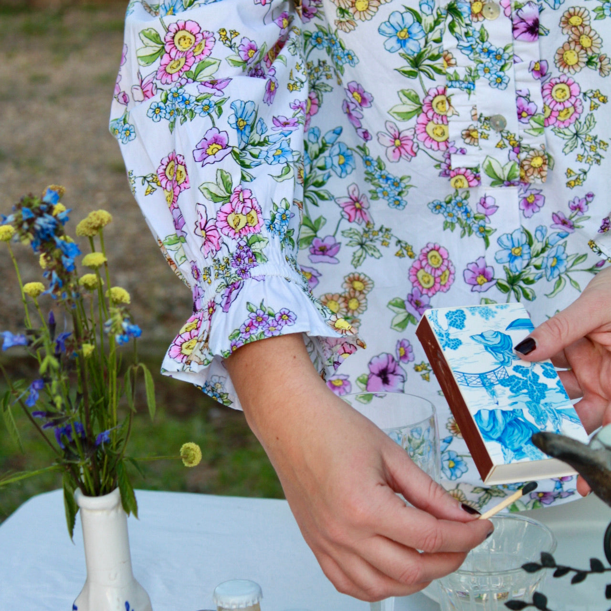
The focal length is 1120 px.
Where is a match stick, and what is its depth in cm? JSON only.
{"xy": [510, 500], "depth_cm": 67.5}
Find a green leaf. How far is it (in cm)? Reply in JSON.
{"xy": [69, 503], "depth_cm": 72.7}
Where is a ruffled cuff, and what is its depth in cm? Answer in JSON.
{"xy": [253, 325], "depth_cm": 74.2}
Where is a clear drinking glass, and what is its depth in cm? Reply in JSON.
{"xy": [404, 424], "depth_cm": 75.1}
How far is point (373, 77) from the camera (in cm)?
95.7
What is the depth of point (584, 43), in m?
0.914
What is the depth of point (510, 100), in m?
0.929
